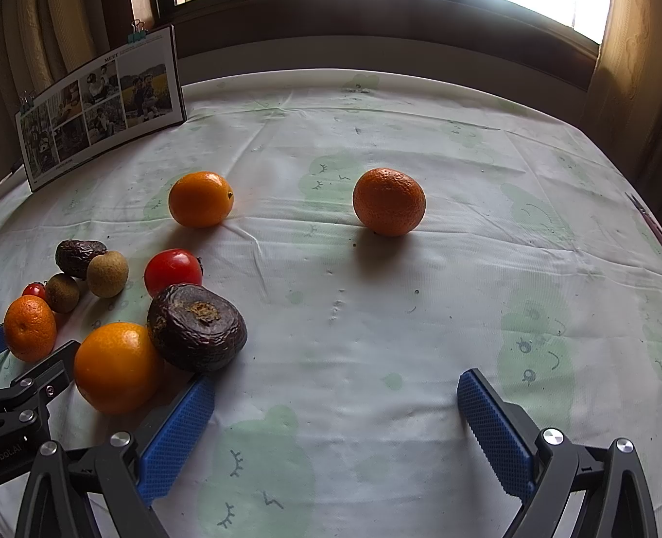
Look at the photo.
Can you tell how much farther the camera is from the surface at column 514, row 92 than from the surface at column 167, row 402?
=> 40.6 cm.
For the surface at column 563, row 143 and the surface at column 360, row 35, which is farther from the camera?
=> The surface at column 360, row 35 is more distant.
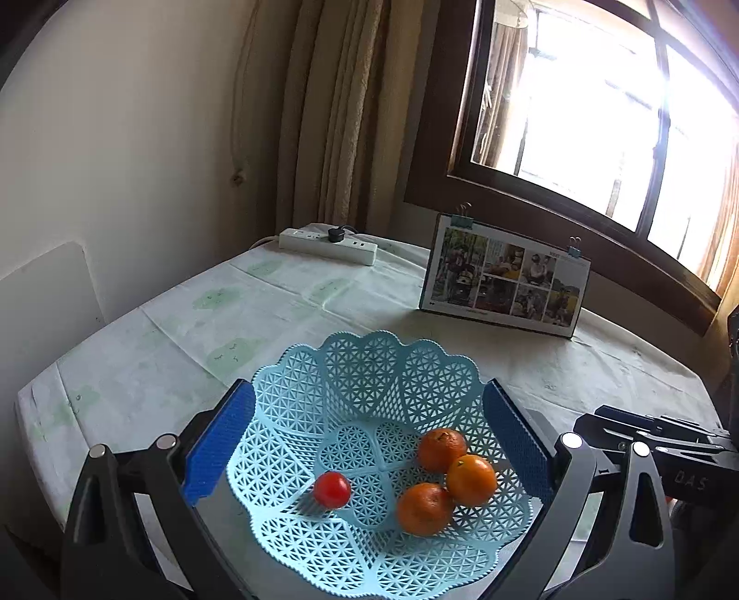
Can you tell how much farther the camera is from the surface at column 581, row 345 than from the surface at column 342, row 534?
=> 25.3 cm.
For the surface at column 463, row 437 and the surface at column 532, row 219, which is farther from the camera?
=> The surface at column 532, row 219 is more distant.
